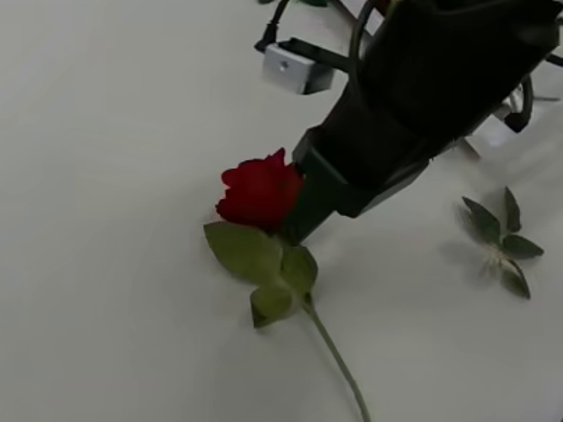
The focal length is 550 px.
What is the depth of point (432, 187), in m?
0.60
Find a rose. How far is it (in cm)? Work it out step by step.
Location: (262, 190)
Edges: (251, 225), (266, 156)
Size in pixels = √((266 − 251)² + (225 − 156)²) = 71 px
Real size ≈ 5.7 cm
Distance = focal length × real size / size in pixels = 550 × 5.7 / 71 = 44.2 cm
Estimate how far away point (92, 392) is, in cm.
38.8
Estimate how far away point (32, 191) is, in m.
0.45
